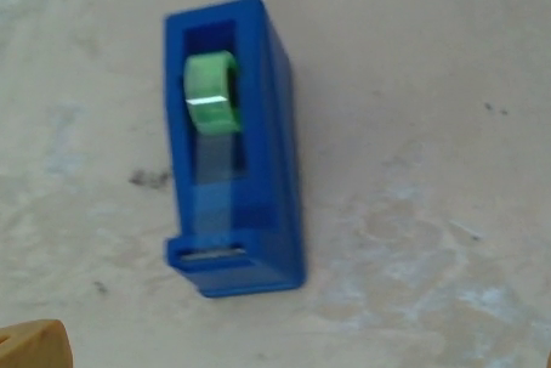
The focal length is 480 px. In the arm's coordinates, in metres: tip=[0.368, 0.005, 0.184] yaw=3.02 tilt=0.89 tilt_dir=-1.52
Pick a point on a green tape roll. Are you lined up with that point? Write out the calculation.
Green tape roll: pixel (209, 72)
Where the gripper would land if lowered vertically: (376, 365)
Error right in the picture: about -0.068 m
Error up in the picture: about 0.132 m
Picture right, in the arm's axes = (cos(yaw), sin(yaw)) = (cos(3.02), sin(3.02)) = (-0.993, 0.121)
Picture up, in the arm's axes = (-sin(yaw), cos(yaw)) = (-0.121, -0.993)
Move = error right * picture right + error up * picture up = -0.068 * (-0.993, 0.121) + 0.132 * (-0.121, -0.993) = (0.052, -0.139) m
Goal = tip + move = (0.368, 0.005) + (0.052, -0.139) = (0.420, -0.134) m
Distance to move = sqrt(0.052^2 + (-0.139)^2) = 0.148 m
Lined up (within 0.02 m)? 0.148 >= 0.02, so no
